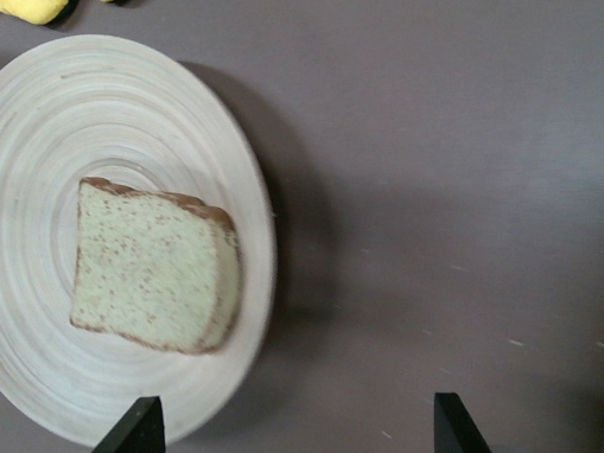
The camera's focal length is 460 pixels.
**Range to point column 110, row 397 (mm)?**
371

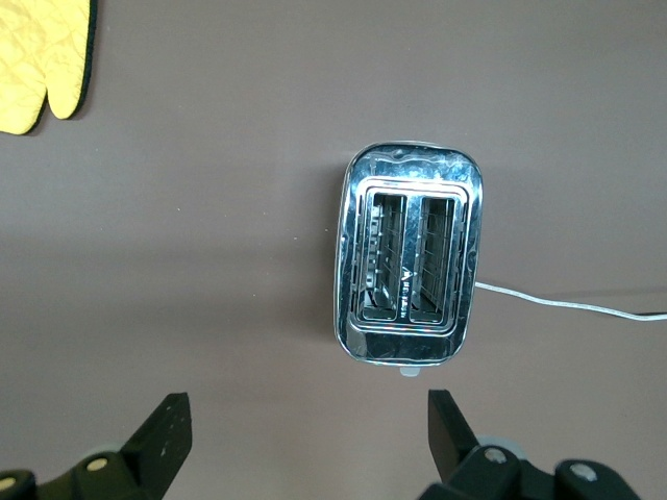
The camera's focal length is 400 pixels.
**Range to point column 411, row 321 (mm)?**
458

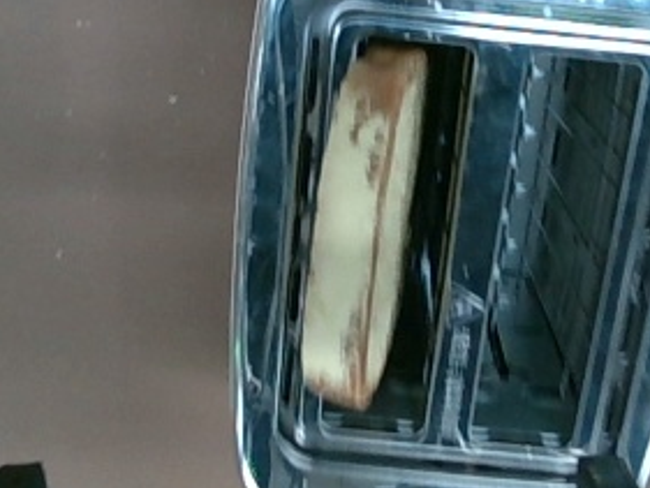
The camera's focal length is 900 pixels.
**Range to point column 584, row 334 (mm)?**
321

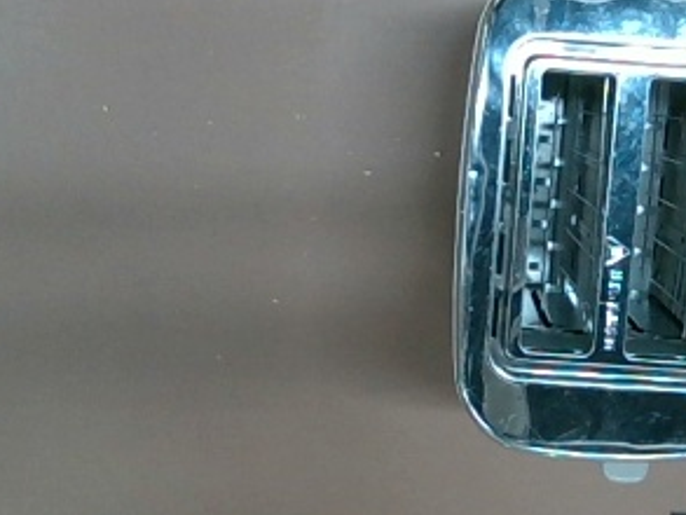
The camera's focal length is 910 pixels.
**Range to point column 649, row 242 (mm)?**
507

